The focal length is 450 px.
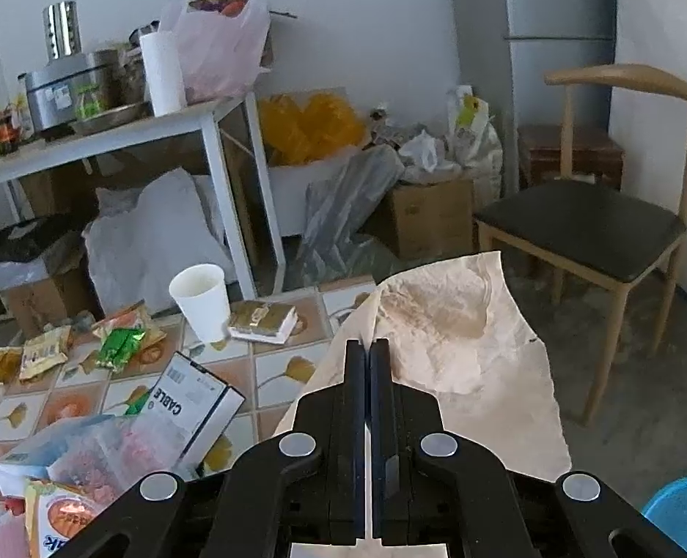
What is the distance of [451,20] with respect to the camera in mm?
1847

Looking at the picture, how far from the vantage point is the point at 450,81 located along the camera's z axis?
6.534 feet

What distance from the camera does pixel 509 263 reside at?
1.49 m

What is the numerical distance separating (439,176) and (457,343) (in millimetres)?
1437

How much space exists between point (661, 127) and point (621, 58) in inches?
12.84

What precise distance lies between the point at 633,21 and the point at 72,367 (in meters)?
1.76

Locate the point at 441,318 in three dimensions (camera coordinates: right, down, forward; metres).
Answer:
(0.033, 0.013, 0.150)

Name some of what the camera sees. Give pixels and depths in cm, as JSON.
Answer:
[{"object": "grey fridge", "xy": [537, 7], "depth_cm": 130.4}, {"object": "wooden chair", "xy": [603, 220], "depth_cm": 82.6}, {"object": "crumpled beige paper", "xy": [464, 351], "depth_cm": 15.1}, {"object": "paper cup", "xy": [201, 300], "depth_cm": 53.1}, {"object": "cluttered white desk", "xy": [97, 146], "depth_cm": 87.4}]

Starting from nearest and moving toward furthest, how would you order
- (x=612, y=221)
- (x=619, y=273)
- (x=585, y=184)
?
(x=619, y=273)
(x=612, y=221)
(x=585, y=184)

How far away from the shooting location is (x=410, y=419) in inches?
3.64

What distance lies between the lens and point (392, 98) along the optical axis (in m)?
2.03

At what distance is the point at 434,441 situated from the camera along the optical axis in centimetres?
8.0

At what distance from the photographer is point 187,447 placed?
1.014ft

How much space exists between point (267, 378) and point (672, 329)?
116.2 centimetres

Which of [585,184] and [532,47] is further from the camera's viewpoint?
[532,47]

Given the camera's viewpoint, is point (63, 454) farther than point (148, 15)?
No

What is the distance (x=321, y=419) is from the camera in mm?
92

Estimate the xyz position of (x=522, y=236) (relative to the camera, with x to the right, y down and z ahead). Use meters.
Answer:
(0.356, -0.083, 0.850)
